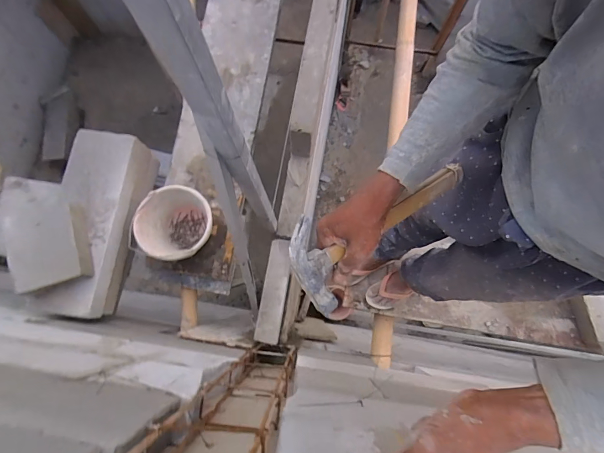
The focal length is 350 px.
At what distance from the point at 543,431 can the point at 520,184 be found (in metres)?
0.260

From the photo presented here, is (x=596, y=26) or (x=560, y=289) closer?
(x=596, y=26)

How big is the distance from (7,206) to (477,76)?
1.682 metres

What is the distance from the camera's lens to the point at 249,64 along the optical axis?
1.489m

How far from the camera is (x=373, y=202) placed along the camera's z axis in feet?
1.379

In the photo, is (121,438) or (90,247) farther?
(90,247)

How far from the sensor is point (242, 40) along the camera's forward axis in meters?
1.518

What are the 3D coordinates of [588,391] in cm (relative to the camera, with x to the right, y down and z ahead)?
(23.1, 13.3, 28.0)

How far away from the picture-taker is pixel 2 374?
0.545 metres

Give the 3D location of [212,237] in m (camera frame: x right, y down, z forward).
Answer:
(-0.331, 0.040, 1.294)

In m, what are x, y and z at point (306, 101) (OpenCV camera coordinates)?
(0.014, -0.410, 1.147)

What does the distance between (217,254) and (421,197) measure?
93.8 cm

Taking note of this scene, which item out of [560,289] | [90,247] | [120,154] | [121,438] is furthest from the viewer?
[120,154]

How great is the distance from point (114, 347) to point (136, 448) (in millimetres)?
552

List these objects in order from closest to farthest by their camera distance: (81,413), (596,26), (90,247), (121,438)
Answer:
(596,26)
(121,438)
(81,413)
(90,247)

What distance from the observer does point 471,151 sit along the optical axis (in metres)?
0.549

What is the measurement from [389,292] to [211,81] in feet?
3.498

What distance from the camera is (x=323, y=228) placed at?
451 millimetres

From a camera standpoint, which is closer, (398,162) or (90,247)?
(398,162)

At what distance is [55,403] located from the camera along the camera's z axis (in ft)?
1.521

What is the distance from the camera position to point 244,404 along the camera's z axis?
82.4 cm

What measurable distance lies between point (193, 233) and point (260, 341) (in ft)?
1.545

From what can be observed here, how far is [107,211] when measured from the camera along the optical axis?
116.9 cm
